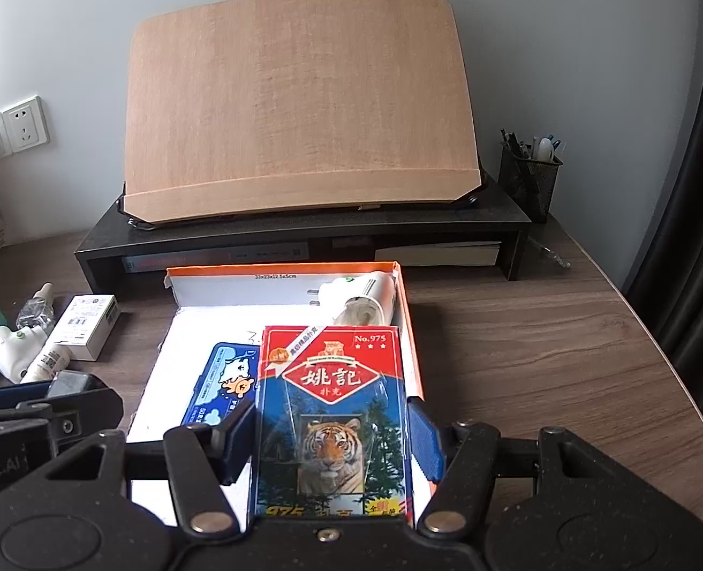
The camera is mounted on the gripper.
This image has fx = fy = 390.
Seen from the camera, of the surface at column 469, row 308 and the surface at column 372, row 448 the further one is the surface at column 469, row 308.
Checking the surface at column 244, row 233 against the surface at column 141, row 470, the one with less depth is the surface at column 141, row 470.
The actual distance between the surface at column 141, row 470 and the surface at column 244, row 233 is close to 30.6 centimetres.
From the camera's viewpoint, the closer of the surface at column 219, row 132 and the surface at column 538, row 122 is the surface at column 219, row 132.
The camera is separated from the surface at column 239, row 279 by 37.4 centimetres.
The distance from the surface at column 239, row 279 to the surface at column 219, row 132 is 16.1 centimetres.
